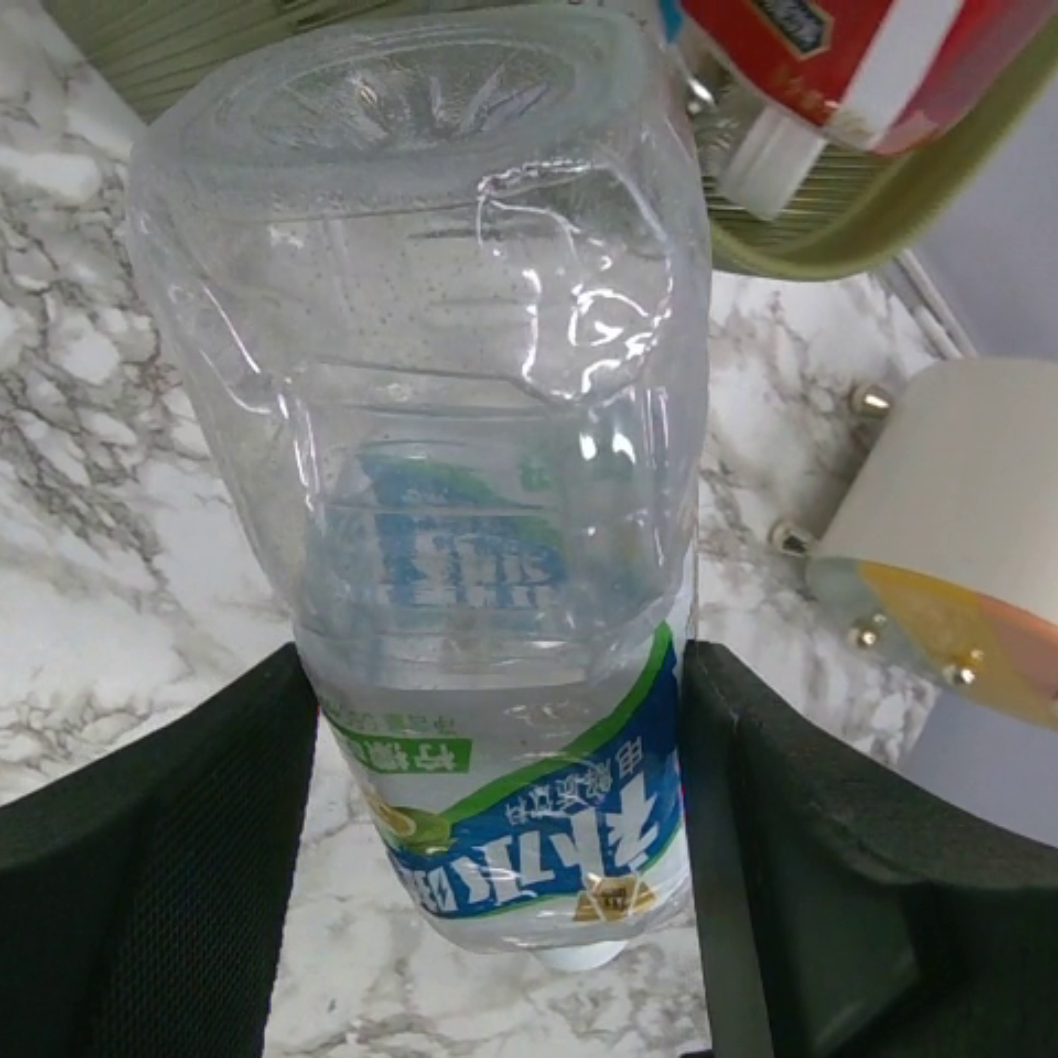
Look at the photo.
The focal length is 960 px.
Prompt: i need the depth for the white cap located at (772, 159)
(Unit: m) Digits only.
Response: 0.189

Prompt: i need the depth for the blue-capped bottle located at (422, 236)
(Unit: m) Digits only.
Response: 0.112

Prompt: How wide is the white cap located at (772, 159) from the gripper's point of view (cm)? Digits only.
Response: 1.4

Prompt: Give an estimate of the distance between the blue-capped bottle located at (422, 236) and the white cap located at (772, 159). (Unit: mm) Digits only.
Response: 105

